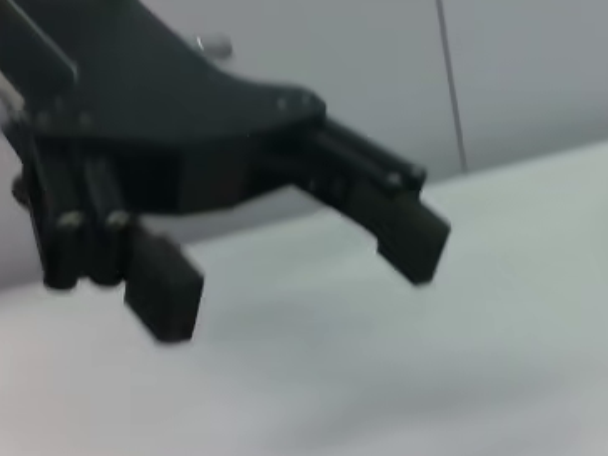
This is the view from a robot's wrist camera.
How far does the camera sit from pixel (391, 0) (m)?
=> Somewhere near 0.693 meters.
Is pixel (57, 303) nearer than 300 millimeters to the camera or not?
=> Nope.
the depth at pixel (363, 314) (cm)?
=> 55.1 centimeters or so.
